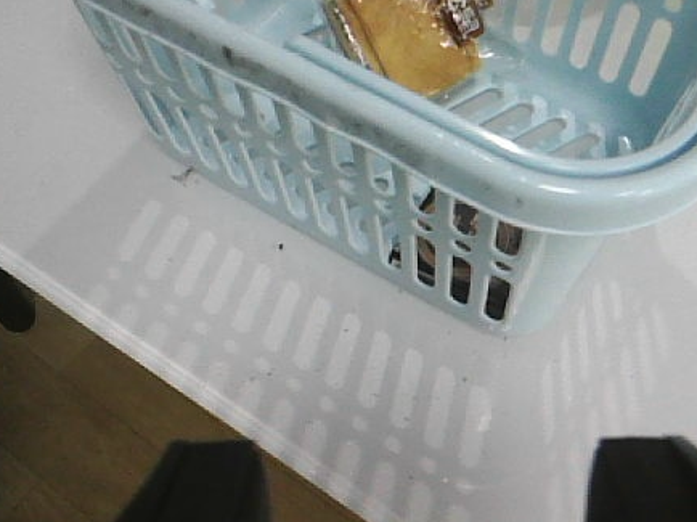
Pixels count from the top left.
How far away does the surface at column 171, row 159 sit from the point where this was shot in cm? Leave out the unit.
47.5

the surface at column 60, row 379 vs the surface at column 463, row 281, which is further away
surface at column 60, row 379

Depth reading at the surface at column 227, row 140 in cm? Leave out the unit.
40.7

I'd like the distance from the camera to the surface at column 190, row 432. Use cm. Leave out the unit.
122.7

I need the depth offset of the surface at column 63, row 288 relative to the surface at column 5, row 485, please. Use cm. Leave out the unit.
-77.2

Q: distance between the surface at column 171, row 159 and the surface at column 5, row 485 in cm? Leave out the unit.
92.5

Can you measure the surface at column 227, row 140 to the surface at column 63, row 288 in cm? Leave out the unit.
12.3

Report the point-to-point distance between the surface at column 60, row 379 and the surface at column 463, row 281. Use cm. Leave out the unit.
105.2

